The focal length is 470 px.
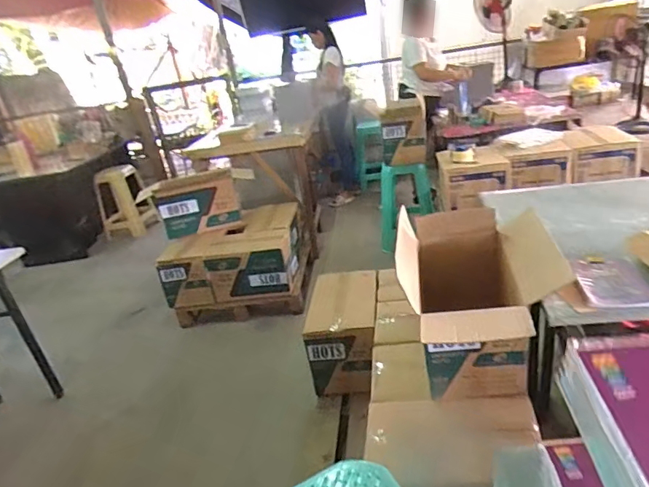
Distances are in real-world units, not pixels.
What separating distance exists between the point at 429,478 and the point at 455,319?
1.335 ft

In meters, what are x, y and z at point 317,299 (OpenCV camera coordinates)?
(-0.028, 0.232, 1.953)

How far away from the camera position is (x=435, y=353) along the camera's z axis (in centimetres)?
125.3

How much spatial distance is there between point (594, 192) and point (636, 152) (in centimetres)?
85.6

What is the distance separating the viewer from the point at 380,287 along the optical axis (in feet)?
6.586

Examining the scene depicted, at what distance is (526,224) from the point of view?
1.365 metres

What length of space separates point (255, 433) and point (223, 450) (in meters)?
0.146

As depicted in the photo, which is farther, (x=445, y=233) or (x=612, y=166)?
(x=612, y=166)

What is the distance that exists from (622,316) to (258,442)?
1604 mm

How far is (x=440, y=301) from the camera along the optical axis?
1631mm

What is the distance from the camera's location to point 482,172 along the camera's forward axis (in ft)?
8.124

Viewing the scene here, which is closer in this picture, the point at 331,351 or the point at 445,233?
the point at 445,233

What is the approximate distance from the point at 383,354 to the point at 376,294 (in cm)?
37.9

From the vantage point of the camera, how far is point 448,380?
1.264m

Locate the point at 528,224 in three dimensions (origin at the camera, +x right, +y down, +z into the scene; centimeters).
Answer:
(61.1, -5.7, 136.0)

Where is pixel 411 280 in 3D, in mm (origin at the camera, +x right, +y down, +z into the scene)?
(243, 102, 1283)

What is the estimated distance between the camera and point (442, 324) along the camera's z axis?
45.25 inches

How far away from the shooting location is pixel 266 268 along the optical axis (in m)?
2.709

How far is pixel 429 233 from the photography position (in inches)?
62.52

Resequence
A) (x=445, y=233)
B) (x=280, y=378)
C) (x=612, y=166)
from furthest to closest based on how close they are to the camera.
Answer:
(x=612, y=166)
(x=280, y=378)
(x=445, y=233)

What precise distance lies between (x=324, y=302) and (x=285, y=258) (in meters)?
0.891

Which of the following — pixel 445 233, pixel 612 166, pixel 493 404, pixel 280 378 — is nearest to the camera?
pixel 493 404

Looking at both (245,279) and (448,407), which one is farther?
(245,279)
